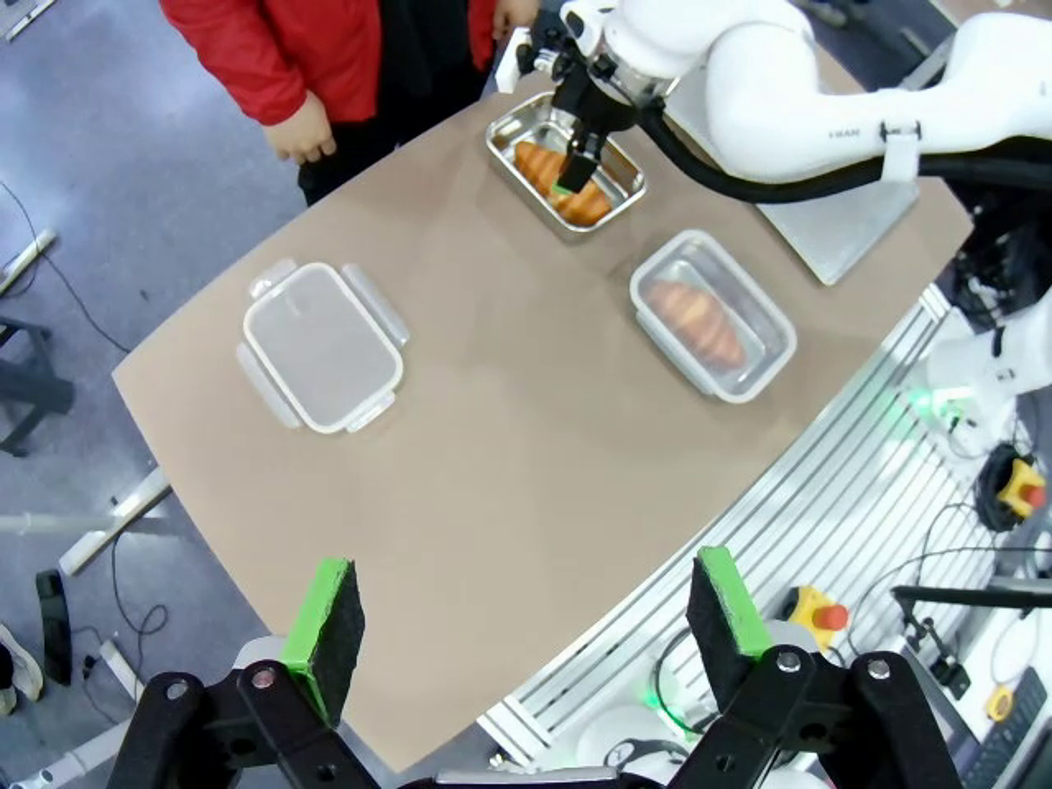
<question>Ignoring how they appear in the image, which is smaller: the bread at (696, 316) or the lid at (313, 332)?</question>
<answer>bread</answer>
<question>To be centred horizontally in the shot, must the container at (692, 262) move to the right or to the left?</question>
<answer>left</answer>
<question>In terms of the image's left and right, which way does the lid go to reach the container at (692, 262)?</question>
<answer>right</answer>
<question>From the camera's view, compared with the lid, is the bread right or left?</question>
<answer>right</answer>
